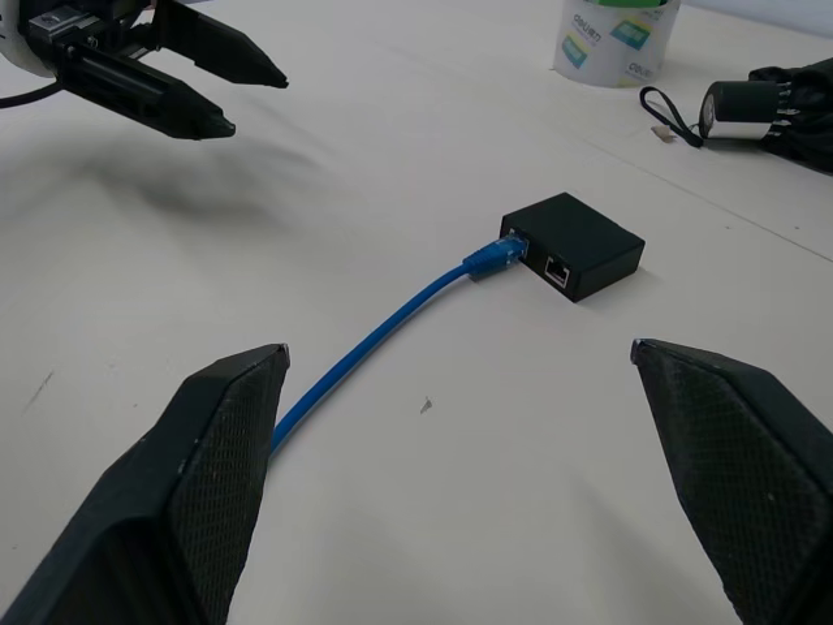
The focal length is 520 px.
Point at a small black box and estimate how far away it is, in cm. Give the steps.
Pixel: (579, 250)
Opposite edges: (513, 212), (620, 278)
Size in the image = √((620 − 513)² + (278 − 212)²) = 126 px
Physical size ≈ 6.1 cm
Depth = focal length × physical size ÷ size in the image = 520 × 6.1 ÷ 126 = 25.2 cm
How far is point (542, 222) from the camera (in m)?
0.257
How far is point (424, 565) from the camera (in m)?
0.146
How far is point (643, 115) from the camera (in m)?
0.397
